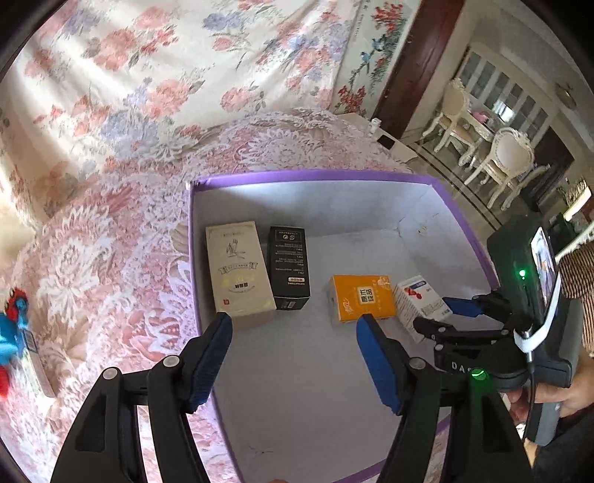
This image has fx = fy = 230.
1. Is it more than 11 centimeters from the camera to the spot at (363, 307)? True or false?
True
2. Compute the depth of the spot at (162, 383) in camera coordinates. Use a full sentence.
The spot at (162, 383) appears at a camera distance of 6 centimeters.
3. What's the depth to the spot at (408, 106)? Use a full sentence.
From where the picture was taken, the spot at (408, 106) is about 174 centimeters away.
